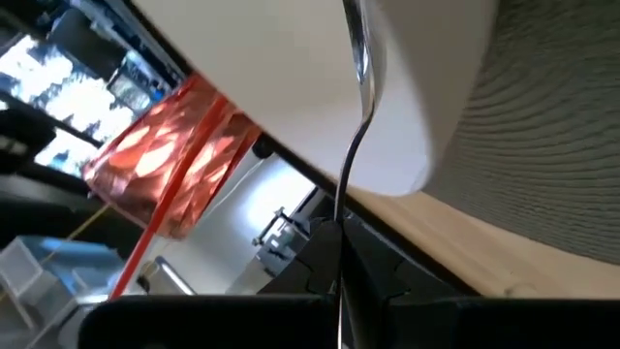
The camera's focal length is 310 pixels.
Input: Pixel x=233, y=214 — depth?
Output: I'd estimate 4.227 metres.
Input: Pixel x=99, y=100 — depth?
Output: I'd estimate 2.654 metres.
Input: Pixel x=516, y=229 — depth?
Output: I'd estimate 0.223 metres.
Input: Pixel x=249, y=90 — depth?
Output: I'd estimate 0.189 metres.
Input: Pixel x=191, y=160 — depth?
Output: I'd estimate 0.232 metres.
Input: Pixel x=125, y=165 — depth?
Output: I'd estimate 0.227 metres.
